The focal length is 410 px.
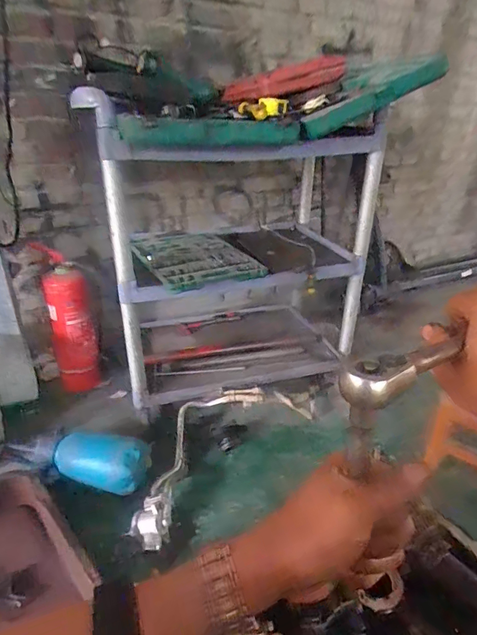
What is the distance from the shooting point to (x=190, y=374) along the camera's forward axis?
1195mm

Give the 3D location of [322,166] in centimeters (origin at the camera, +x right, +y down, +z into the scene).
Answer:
(28.1, -50.7, 135.7)

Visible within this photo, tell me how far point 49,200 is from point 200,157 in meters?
0.541

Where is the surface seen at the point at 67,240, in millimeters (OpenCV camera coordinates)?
(-565, -254, 1340)

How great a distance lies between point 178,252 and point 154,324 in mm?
381

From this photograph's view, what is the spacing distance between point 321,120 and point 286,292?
74.6 cm

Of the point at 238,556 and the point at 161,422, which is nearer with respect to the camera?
the point at 238,556

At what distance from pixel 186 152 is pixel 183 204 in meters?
0.521

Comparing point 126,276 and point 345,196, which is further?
point 345,196

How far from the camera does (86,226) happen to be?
1.303 metres

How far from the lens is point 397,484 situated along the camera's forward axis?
23.5 centimetres

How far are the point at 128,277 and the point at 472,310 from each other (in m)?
0.840

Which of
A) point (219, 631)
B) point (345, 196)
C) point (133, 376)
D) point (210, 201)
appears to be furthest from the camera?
point (345, 196)

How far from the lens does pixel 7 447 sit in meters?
1.018

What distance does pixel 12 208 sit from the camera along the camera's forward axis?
104.4 cm

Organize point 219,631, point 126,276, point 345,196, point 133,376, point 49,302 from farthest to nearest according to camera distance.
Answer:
point 345,196
point 49,302
point 133,376
point 126,276
point 219,631

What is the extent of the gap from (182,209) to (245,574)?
1310mm

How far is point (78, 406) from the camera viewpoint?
50.40 inches

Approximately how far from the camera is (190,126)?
80.7 centimetres

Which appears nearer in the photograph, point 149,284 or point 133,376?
point 149,284

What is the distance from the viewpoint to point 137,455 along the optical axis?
95.8 centimetres

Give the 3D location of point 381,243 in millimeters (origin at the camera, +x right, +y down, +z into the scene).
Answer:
(518, -269, 1467)

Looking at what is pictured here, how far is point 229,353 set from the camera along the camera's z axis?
1255mm
